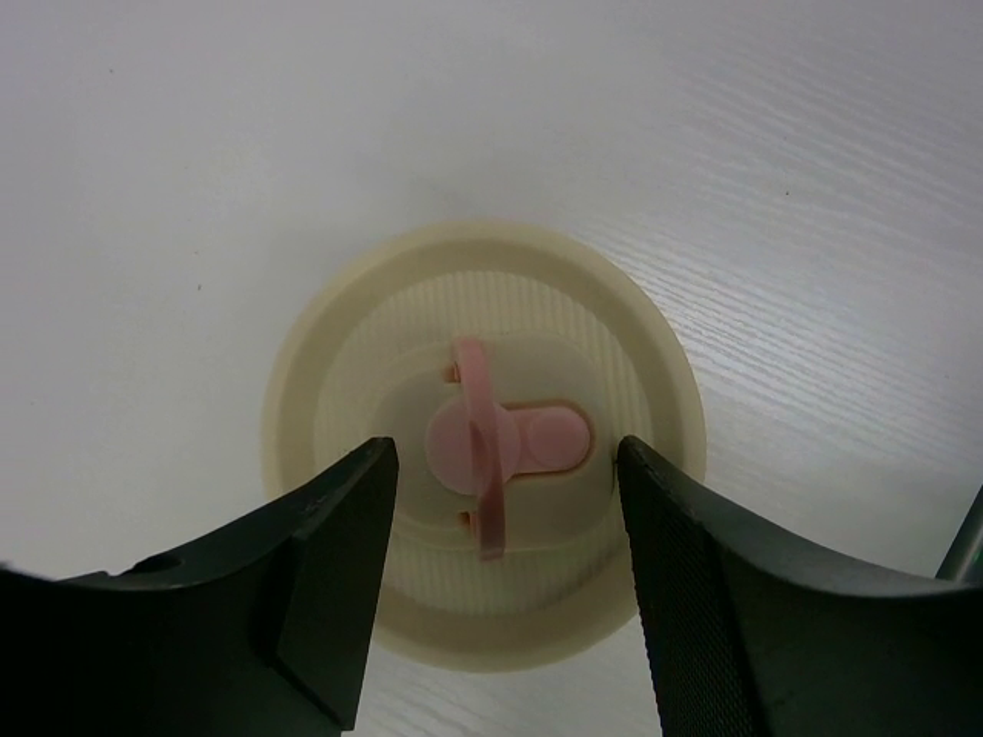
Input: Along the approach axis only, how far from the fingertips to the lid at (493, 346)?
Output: Looks like 1.8 centimetres.
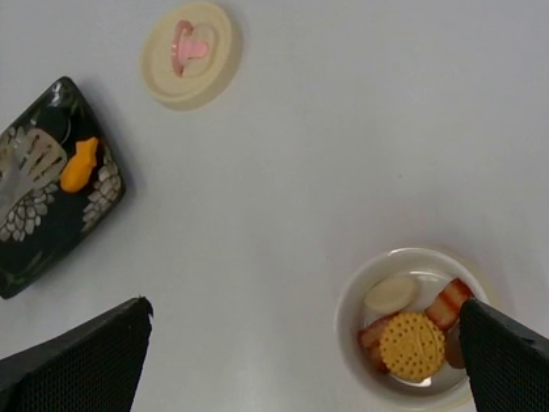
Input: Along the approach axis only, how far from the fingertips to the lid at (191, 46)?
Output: Looks like 40.0 centimetres.
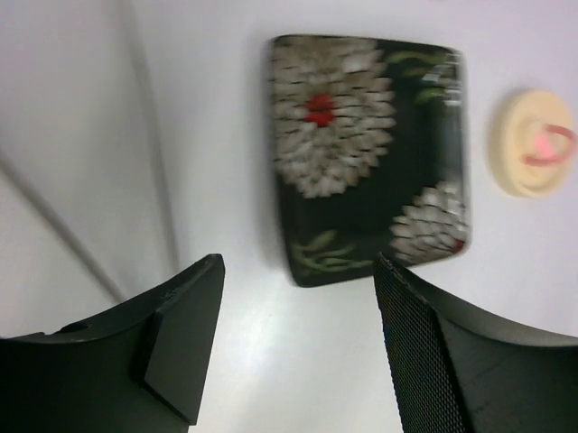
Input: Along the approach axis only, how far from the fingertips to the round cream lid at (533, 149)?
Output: Looks like 22.1 centimetres.
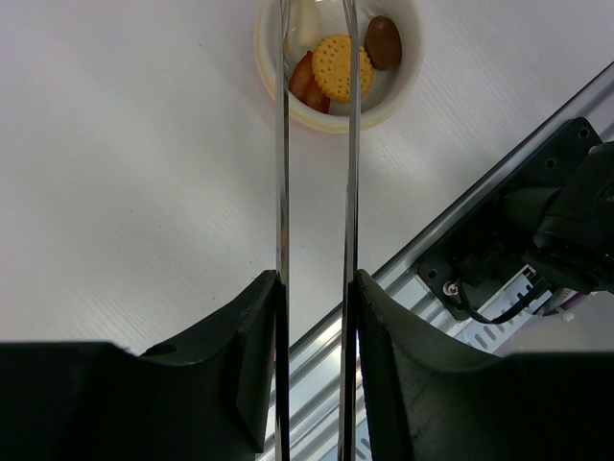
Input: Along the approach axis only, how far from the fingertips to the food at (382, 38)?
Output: Looks like 19.6 centimetres.
